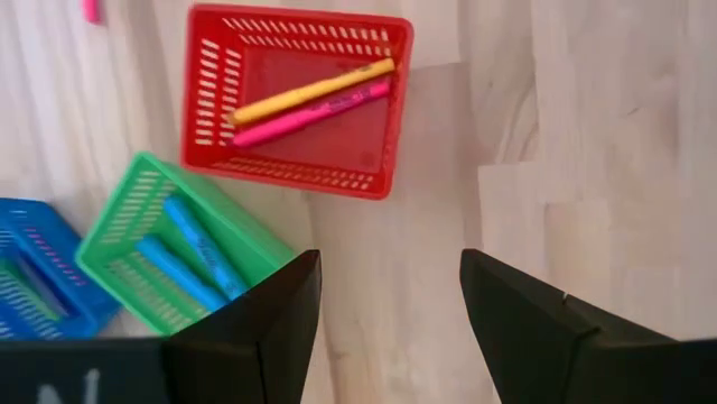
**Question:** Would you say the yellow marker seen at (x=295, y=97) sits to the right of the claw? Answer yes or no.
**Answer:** no

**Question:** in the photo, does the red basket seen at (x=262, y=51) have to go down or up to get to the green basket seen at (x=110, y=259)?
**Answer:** down

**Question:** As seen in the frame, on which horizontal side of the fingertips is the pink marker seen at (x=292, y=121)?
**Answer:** left

